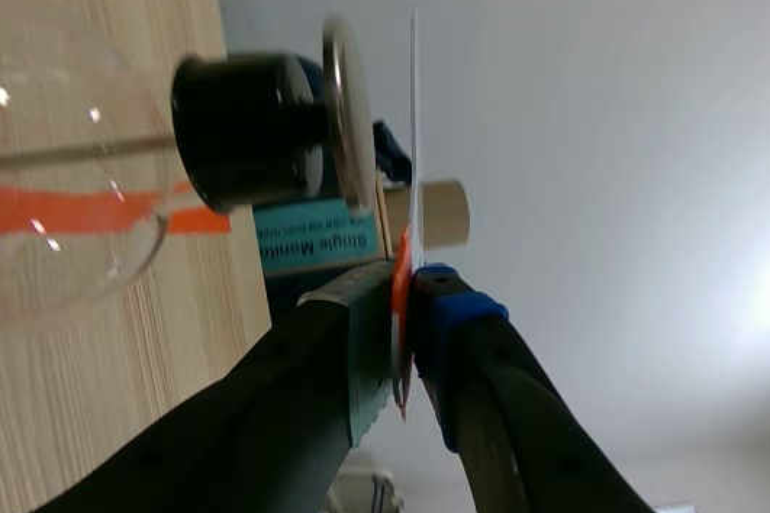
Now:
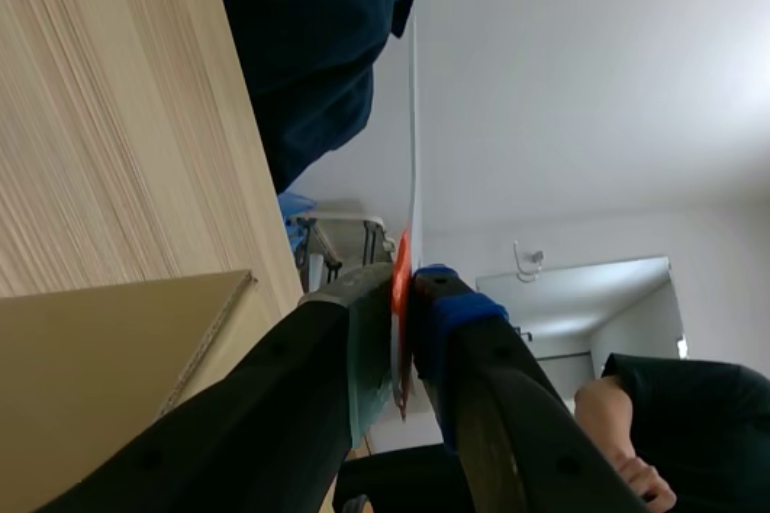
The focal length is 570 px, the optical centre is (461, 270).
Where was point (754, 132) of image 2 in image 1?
[753, 373]
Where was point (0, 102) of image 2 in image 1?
[97, 410]
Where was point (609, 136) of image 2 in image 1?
[613, 383]
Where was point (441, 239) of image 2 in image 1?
[452, 493]
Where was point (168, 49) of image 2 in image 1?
[222, 346]
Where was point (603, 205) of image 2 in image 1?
[617, 450]
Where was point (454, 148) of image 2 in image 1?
hidden
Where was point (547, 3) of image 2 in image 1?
[542, 271]
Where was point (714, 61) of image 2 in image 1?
[700, 312]
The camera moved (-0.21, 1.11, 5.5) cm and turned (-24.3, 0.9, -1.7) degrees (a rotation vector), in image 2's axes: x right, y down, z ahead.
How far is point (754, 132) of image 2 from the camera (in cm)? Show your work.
Same point in image 1: (753, 373)
Lens distortion: small
Without the rotation = (753, 373) rotated by (24.3, -0.9, 1.7) degrees = (745, 136)
Parallax in x = 745 - 754 = -9 px, too small to triangulate
Estimated depth ~ 178.3 cm
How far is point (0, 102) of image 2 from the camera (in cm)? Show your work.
Same point in image 1: (97, 410)
Lens distortion: too large to triangulate
Estimated depth ~ 21.9 cm
